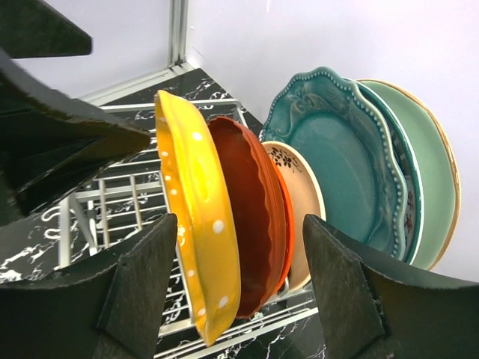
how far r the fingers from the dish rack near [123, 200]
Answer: roughly 42.5 cm
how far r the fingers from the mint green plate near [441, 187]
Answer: roughly 14.8 cm
